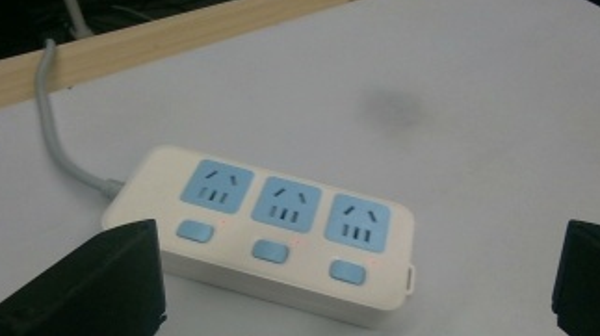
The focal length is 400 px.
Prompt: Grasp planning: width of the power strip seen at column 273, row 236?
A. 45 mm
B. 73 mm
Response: B.

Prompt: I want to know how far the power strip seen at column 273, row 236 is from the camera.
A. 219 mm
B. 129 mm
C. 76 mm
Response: A.

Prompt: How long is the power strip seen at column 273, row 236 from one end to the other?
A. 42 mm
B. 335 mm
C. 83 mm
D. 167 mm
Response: D.

